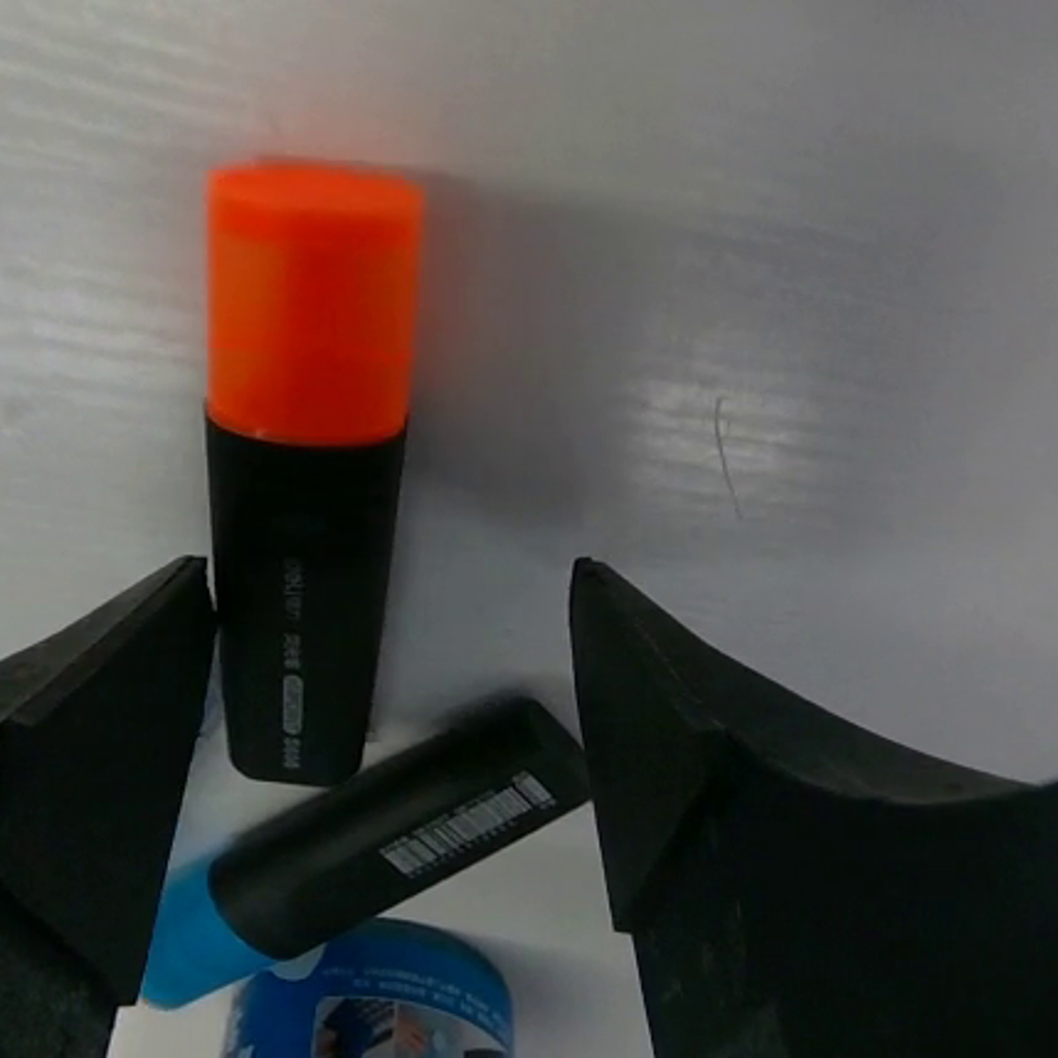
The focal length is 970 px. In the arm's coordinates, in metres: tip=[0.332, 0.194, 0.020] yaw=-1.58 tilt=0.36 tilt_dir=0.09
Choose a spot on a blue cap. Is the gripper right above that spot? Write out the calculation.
Blue cap: at (198, 958)
Where the gripper would land: (388, 583)
Offset right in the picture ~ -0.038 m
Offset up in the picture ~ -0.085 m
Picture right, in the arm's axes = (cos(yaw), sin(yaw)) = (cos(-1.58), sin(-1.58)) = (-0.009, -1.000)
Picture up, in the arm's axes = (-sin(yaw), cos(yaw)) = (1.000, -0.009)
Move = offset right * picture right + offset up * picture up = -0.038 * (-0.009, -1.000) + (-0.085) * (1.000, -0.009) = (-0.085, 0.039) m
Target = tip + move = (0.332, 0.194) + (-0.085, 0.039) = (0.247, 0.233) m
Distance to move = sqrt((-0.085)**2 + 0.039**2) = 0.094 m
Lined up (within 0.02 m)? 0.094 >= 0.02, so no
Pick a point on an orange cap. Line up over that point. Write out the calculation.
Orange cap: at (314, 245)
Where the gripper would land: (388, 583)
Offset right in the picture ~ -0.007 m
Offset up in the picture ~ 0.056 m
Picture right, in the arm's axes = (cos(yaw), sin(yaw)) = (cos(-1.58), sin(-1.58)) = (-0.009, -1.000)
Picture up, in the arm's axes = (-sin(yaw), cos(yaw)) = (1.000, -0.009)
Move = offset right * picture right + offset up * picture up = -0.007 * (-0.009, -1.000) + 0.056 * (1.000, -0.009) = (0.056, 0.006) m
Target = tip + move = (0.332, 0.194) + (0.056, 0.006) = (0.388, 0.200) m
Distance to move = sqrt(0.056**2 + 0.006**2) = 0.056 m
Lined up before moving (within 0.02 m)? 0.056 >= 0.02, so no
